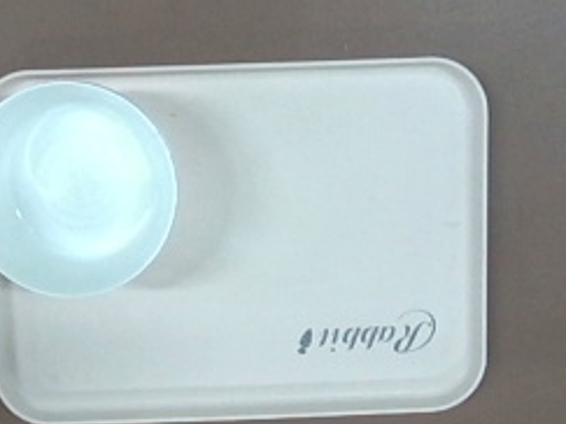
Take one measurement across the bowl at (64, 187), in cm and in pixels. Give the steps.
Real size ≈ 12.0 cm
Edge pixels: (67, 82), (67, 297)
Size in pixels = 297 − 82 = 215 px
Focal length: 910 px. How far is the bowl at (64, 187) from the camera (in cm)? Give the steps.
Distance from the camera = focal length × real size ÷ size in pixels = 910 × 12.0 ÷ 215 = 50.8 cm
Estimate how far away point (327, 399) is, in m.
0.57
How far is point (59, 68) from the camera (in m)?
0.54
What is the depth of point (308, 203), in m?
0.55
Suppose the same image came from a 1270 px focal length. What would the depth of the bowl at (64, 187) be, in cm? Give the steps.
Distance from the camera = focal length × real size ÷ size in pixels = 1270 × 12.0 ÷ 215 = 70.9 cm
